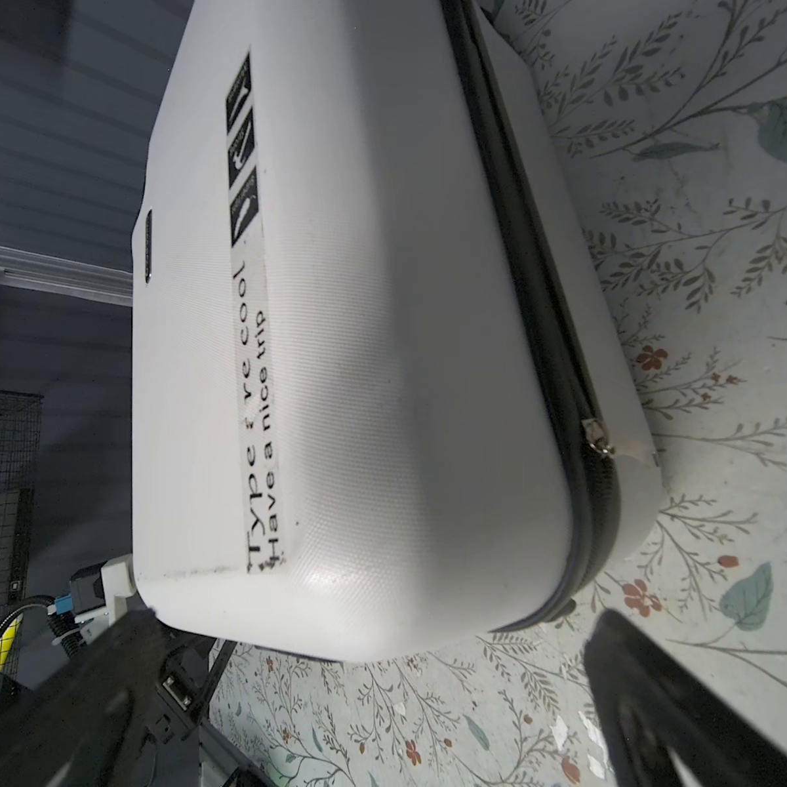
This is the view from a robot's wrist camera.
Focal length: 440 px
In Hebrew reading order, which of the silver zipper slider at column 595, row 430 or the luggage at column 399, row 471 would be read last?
the luggage

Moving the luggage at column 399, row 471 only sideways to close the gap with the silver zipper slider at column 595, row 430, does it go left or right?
right

